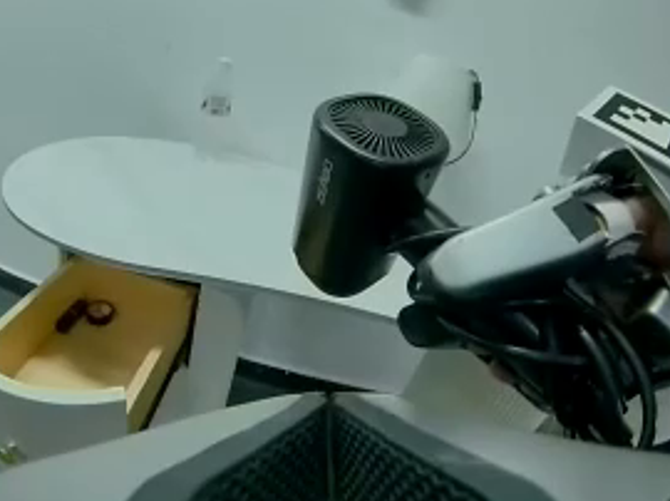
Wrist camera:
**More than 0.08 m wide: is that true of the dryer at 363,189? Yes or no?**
no

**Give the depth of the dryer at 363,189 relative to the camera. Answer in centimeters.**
Roughly 18 cm.

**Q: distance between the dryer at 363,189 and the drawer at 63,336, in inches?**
Straight line: 24 in.

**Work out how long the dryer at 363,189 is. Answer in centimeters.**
12 cm end to end.

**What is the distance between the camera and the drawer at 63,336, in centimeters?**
It's roughly 53 cm from the lens.

